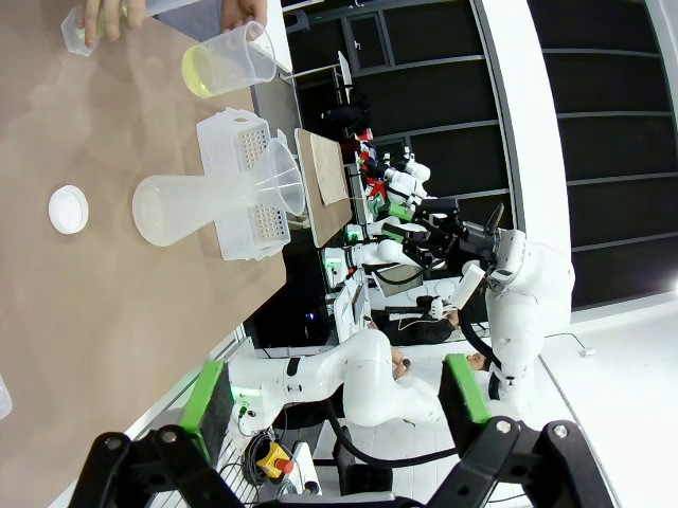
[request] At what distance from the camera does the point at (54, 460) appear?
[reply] approx. 0.9 feet
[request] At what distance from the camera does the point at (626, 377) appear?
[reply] approx. 10.0 feet
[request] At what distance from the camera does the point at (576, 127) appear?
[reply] approx. 12.9 feet
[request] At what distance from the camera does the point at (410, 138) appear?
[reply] approx. 15.0 feet
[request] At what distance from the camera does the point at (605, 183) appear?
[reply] approx. 13.3 feet
